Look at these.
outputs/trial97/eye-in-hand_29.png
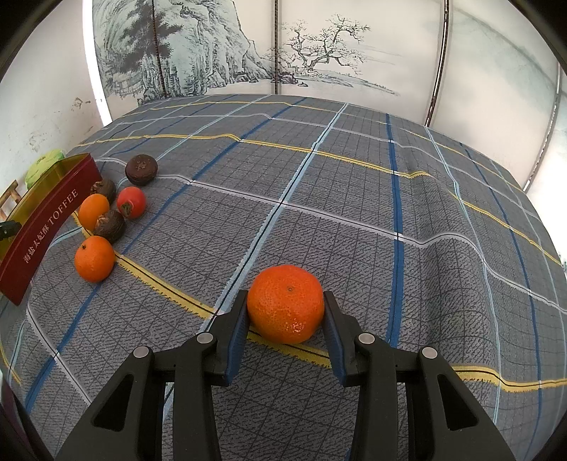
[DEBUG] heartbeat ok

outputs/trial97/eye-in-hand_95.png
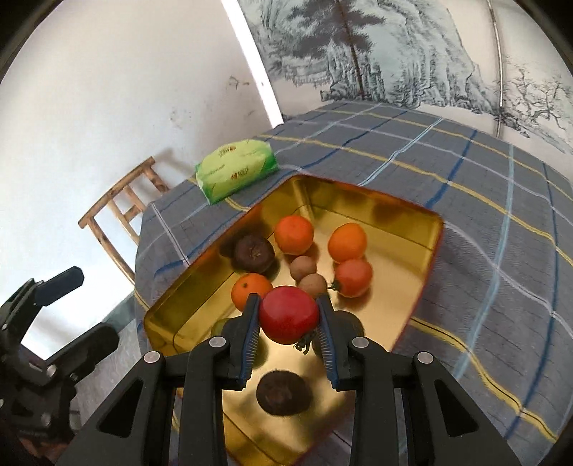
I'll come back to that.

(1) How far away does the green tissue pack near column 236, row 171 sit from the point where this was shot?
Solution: 33.1 cm
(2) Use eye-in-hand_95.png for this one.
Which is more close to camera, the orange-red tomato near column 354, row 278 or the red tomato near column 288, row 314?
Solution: the red tomato
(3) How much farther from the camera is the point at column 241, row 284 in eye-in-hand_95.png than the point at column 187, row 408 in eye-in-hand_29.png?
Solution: 14.6 cm
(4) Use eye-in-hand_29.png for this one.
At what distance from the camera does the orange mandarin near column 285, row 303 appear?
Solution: 9.8 cm
